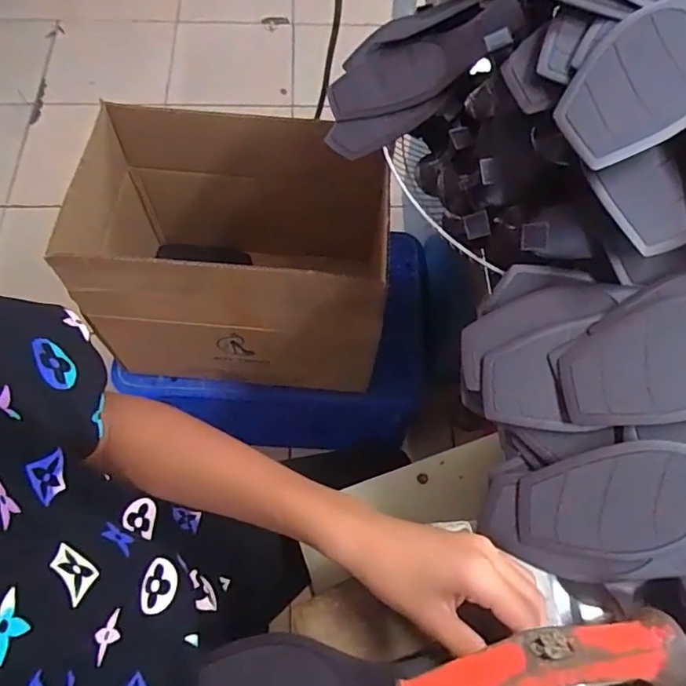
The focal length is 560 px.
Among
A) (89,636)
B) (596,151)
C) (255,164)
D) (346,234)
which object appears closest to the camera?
(89,636)

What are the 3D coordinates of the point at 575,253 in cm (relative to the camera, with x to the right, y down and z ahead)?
(19.3, -7.5, 46.5)

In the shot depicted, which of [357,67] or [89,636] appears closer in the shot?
[89,636]

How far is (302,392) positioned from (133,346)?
12.22 inches

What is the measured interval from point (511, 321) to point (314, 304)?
37.4cm

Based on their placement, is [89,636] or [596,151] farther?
[596,151]

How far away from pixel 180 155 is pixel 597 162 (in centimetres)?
73.5

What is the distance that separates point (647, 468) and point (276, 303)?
1.685 ft

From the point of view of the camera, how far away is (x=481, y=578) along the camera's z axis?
0.349 metres

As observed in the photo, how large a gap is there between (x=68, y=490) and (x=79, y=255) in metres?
0.435

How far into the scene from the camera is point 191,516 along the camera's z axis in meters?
0.558

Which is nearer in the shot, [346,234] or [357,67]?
[357,67]

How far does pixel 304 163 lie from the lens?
0.933 m

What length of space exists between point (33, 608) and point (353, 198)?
85.3 cm

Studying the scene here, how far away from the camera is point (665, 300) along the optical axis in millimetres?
407

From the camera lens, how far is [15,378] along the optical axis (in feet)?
1.132

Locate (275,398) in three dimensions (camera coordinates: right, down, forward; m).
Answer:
(-0.126, 0.104, 1.051)

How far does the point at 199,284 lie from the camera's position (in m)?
0.751

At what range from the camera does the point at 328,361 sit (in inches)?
36.70

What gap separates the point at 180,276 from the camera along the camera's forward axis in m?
0.738

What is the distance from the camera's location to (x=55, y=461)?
1.185ft

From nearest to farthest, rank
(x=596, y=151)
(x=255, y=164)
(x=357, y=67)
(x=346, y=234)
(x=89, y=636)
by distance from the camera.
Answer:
1. (x=89, y=636)
2. (x=596, y=151)
3. (x=357, y=67)
4. (x=255, y=164)
5. (x=346, y=234)

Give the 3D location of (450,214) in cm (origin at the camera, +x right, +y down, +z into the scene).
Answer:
(9.9, -11.8, 51.7)
